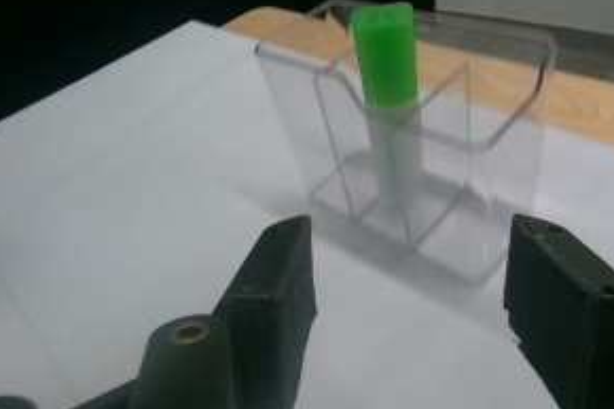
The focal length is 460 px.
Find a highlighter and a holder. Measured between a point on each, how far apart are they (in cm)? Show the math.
Highlighter: pixel (382, 22), depth ≈ 21.9 cm
Holder: pixel (462, 193), depth ≈ 19.8 cm
Offset in the image plane ≈ 9.0 cm
Depth offset = 21.9 - 19.8 = 2.1 cm
Total distance = sqrt(offset in the image plane^2 + depth offset^2) = sqrt(9.0^2 + 2.1^2) = 9.2 cm
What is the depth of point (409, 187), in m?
0.216
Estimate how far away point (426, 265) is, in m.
0.243
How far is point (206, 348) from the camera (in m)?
0.065
